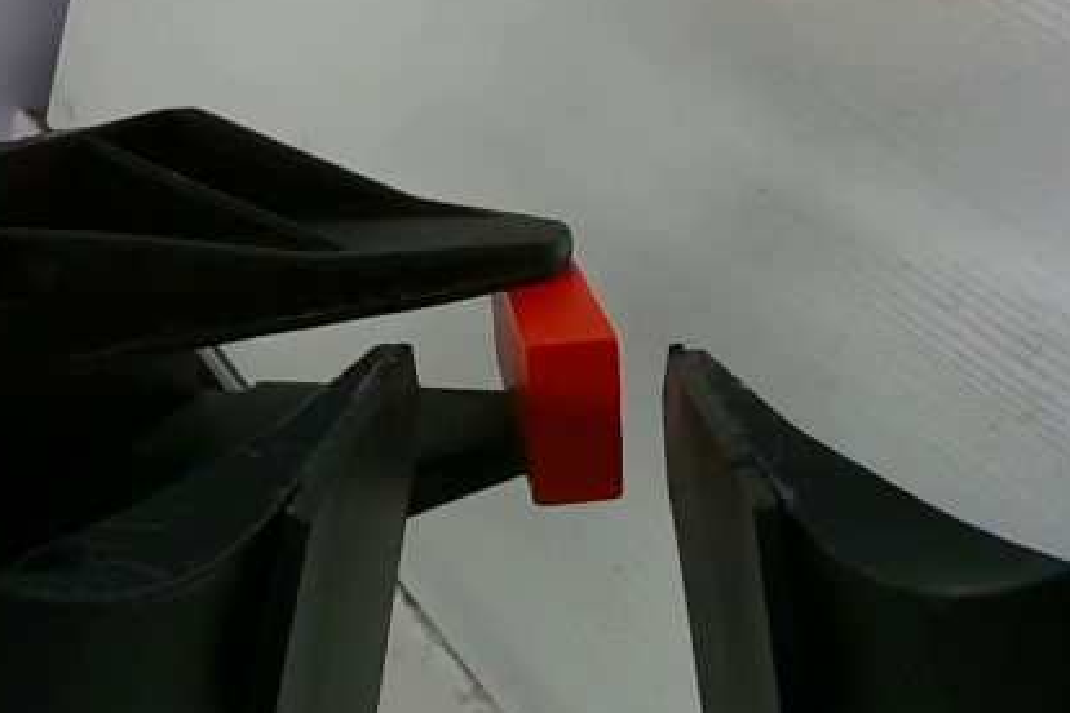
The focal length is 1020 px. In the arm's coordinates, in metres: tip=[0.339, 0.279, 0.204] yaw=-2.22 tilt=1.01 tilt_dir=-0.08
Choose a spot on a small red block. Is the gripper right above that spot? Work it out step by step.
Small red block: pixel (554, 334)
Spot straight below the gripper: (989, 262)
Offset right in the image ≈ 0.010 m (measured in the arm's xy plane; from this camera angle, the point appears left of the landing spot)
Offset up in the image ≈ 0.007 m (measured in the arm's xy plane; from this camera angle, the point appears below the landing spot)
Image right, in the arm's axes = (cos(yaw), sin(yaw)) = (cos(-2.22), sin(-2.22)) = (-0.605, -0.797)
Image up, in the arm's axes = (-sin(yaw), cos(yaw)) = (0.797, -0.605)
Move = offset right · image right + offset up · image up = 0.010 · (-0.605, -0.797) + 0.007 · (0.797, -0.605) = (0.000, -0.012) m
New position = tip + move = (0.339, 0.279) + (0.000, -0.012) = (0.339, 0.267) m
Length of the move = √(0.000² + (-0.012)²) = 0.012 m
Lined up (within 0.02 m)? 0.012 < 0.02, so yes
